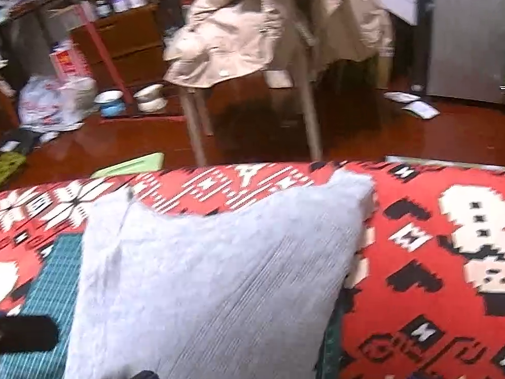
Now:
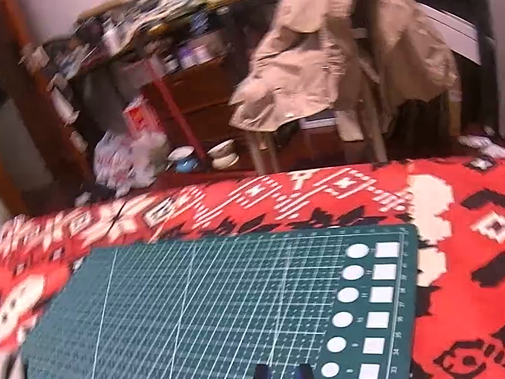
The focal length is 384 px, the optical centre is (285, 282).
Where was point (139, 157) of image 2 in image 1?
[66, 102]
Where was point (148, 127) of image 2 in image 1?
[76, 72]
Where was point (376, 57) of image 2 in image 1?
[314, 21]
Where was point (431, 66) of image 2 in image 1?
[367, 30]
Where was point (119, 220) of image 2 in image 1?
[79, 203]
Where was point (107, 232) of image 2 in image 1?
[69, 216]
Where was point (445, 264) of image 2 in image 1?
[366, 270]
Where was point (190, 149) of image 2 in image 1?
[118, 93]
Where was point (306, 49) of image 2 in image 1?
[245, 10]
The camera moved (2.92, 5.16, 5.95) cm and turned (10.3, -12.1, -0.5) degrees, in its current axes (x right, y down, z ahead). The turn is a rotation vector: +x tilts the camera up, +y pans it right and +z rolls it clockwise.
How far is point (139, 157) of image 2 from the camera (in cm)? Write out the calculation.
In image 1: (66, 102)
Lens distortion: too large to triangulate
Depth by eye: about 210.8 cm
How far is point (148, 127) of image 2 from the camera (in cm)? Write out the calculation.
In image 1: (76, 72)
Lens distortion: too large to triangulate
Depth by eye: about 210.1 cm
